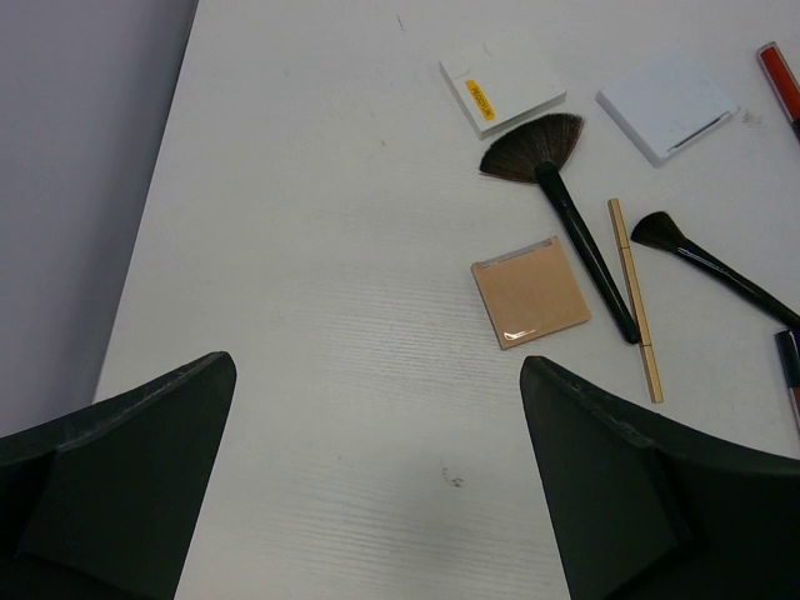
Seen from the wrist camera, if the gripper carried a box over to the wooden pencil @ (623,244), which way would the gripper move, left or right? Answer: right
To protect a centred gripper from the black fan brush @ (529,155), on which side should a bumper pad go, right or left? Answer: right
